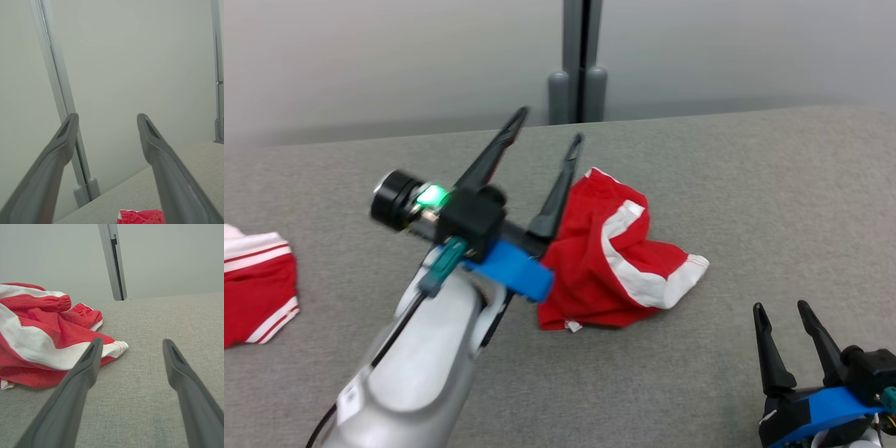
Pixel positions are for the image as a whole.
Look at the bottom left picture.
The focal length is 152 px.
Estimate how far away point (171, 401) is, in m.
0.16
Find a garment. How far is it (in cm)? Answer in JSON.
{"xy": [29, 335], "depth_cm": 14.8}
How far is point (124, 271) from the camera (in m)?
0.62
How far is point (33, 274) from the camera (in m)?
0.65
